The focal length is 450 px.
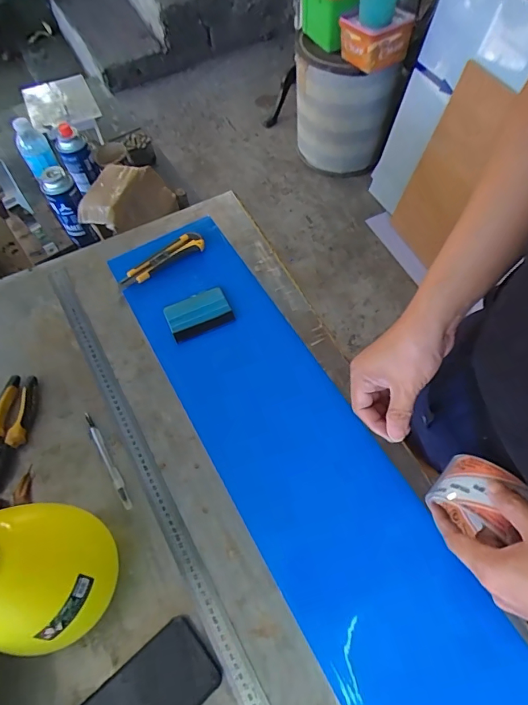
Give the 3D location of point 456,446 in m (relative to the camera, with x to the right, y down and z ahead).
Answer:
(0.206, 0.101, 0.481)

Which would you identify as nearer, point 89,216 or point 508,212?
point 508,212

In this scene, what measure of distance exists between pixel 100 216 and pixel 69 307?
0.256m

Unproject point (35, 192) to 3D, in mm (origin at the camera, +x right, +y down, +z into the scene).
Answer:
(-569, -399, 1121)

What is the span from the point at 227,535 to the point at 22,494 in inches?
10.59

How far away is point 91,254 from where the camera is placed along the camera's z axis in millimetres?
768

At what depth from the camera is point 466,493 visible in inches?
16.11

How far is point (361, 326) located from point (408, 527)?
98.3cm

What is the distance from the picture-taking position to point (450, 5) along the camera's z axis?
1.340m

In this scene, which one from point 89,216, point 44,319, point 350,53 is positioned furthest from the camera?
point 350,53

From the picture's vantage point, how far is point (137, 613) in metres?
0.512

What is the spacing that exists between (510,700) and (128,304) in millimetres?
708

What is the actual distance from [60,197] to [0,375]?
407 millimetres

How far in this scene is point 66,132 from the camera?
0.932m

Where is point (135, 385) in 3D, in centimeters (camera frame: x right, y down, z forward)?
(-18.6, 4.7, 64.9)

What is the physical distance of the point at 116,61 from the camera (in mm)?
2186

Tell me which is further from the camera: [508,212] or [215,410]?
[215,410]

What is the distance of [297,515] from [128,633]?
0.854 ft

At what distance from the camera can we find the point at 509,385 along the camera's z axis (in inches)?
14.13

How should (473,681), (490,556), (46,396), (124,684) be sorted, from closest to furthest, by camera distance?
(490,556)
(124,684)
(473,681)
(46,396)

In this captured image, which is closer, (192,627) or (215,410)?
(192,627)

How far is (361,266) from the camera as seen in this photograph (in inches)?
64.69

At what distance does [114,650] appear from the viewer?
49.4 centimetres
